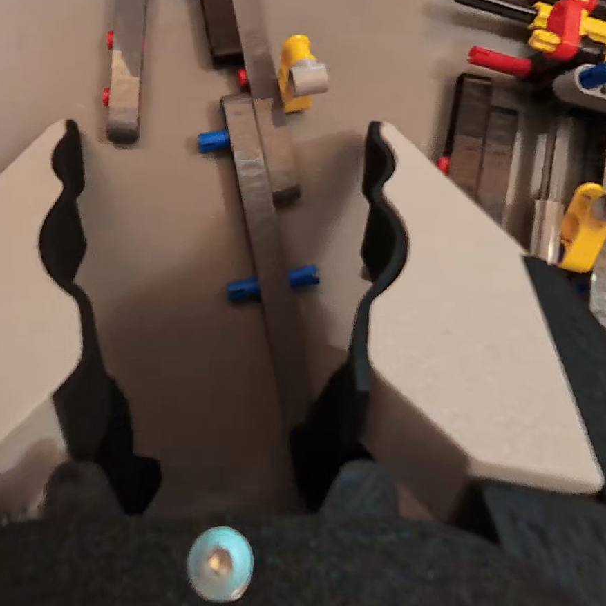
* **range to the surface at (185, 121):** 14.4cm
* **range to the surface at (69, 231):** 9.7cm
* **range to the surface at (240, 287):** 14.4cm
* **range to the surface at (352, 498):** 6.5cm
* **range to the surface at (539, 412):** 7.5cm
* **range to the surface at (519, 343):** 8.3cm
